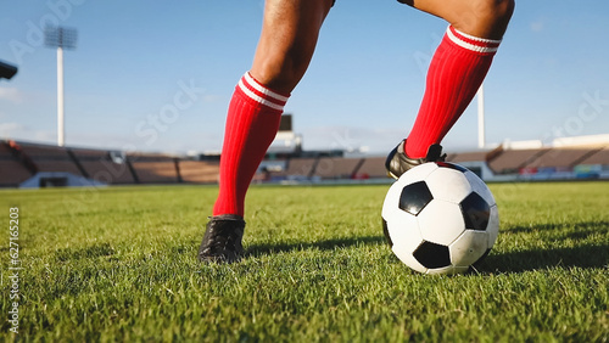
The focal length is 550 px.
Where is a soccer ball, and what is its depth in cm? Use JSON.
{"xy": [440, 218], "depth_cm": 96.3}
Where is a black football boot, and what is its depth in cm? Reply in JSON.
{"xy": [407, 162], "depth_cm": 120.9}
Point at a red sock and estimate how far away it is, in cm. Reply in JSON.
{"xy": [246, 140], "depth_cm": 109.4}
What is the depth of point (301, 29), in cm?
101.2
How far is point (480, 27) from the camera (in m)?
1.041
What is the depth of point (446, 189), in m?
0.978
